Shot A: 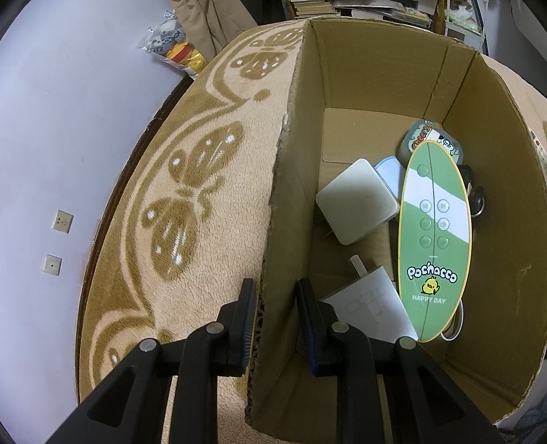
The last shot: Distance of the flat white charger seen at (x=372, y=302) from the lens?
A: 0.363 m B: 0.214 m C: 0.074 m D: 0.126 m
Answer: D
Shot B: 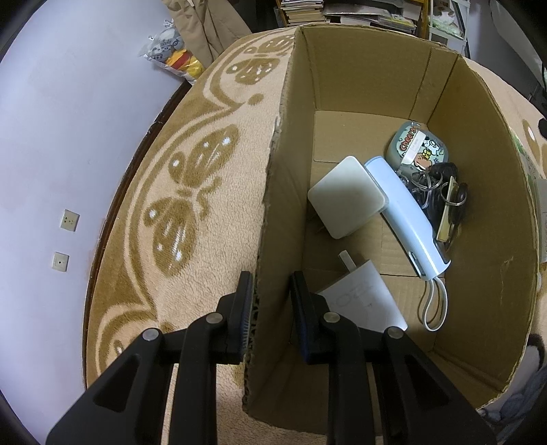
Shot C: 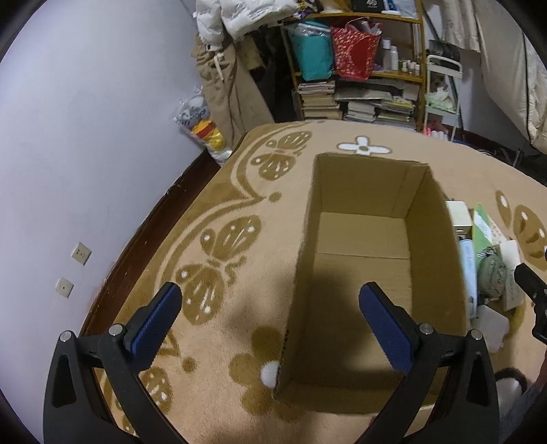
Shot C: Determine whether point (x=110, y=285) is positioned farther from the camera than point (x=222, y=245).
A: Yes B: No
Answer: A
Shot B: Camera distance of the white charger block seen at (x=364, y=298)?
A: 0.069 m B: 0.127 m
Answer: B
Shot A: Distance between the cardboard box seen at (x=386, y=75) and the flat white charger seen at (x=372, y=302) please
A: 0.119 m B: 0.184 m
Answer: B
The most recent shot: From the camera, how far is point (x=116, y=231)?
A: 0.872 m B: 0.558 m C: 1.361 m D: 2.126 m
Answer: A
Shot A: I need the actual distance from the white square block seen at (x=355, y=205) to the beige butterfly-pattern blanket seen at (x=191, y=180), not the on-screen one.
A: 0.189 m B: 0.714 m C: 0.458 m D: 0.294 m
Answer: A
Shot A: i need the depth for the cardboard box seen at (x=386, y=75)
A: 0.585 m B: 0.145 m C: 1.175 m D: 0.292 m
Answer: B
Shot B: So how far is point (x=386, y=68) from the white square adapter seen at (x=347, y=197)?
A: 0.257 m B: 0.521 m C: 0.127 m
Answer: C
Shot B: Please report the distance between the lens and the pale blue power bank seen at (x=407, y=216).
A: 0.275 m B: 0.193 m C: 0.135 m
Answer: C
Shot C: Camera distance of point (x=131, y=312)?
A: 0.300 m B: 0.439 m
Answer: A
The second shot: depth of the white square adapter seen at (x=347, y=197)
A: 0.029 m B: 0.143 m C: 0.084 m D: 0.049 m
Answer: B
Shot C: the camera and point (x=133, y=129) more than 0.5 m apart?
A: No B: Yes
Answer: B
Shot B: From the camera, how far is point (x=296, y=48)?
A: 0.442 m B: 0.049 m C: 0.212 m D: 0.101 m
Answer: D
